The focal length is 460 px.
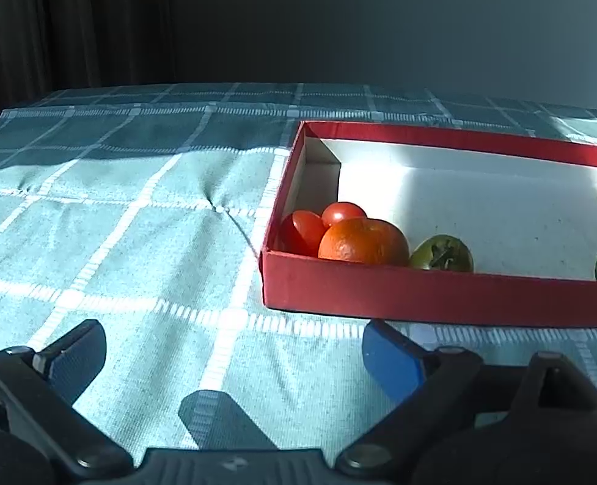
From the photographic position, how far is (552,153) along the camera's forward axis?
0.35m

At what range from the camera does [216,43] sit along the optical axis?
119.4 centimetres

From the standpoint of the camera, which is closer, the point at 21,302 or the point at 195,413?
the point at 195,413

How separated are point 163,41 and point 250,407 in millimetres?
1270

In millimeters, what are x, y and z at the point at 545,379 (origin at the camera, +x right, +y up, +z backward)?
(58, -32, -91)

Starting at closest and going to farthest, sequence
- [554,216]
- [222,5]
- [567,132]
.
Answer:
[554,216] → [567,132] → [222,5]

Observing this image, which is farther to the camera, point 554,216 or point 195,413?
point 554,216

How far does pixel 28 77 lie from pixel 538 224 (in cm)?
89.1

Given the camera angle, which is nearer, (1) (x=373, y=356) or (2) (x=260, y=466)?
(2) (x=260, y=466)

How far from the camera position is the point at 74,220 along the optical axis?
0.28m

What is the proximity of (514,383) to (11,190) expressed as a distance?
37.0 centimetres

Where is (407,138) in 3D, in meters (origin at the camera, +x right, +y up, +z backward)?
(0.091, 0.083, -0.359)

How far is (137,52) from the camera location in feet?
3.65

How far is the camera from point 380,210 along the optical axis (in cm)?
30.5

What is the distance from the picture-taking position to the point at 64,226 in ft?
0.91

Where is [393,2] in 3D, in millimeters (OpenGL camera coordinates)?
(255, 589, -1009)

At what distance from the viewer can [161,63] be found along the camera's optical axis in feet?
4.02

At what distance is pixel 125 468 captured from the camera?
0.06 metres

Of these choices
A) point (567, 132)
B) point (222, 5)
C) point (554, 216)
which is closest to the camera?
point (554, 216)

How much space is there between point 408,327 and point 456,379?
0.416 feet

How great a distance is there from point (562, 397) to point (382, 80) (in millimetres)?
1142

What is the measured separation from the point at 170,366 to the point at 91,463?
0.432ft

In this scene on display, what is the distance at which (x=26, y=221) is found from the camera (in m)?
0.28
